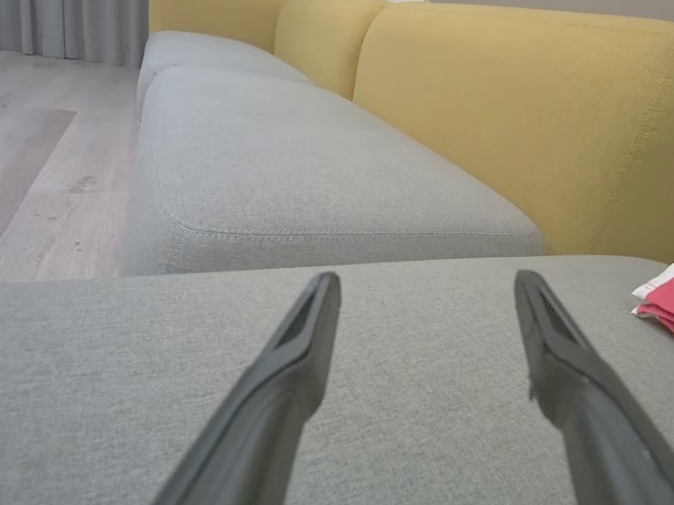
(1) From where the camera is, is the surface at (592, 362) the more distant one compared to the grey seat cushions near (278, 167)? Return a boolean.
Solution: False
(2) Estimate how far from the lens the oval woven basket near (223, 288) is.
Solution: I don't see the oval woven basket anywhere in the frame.
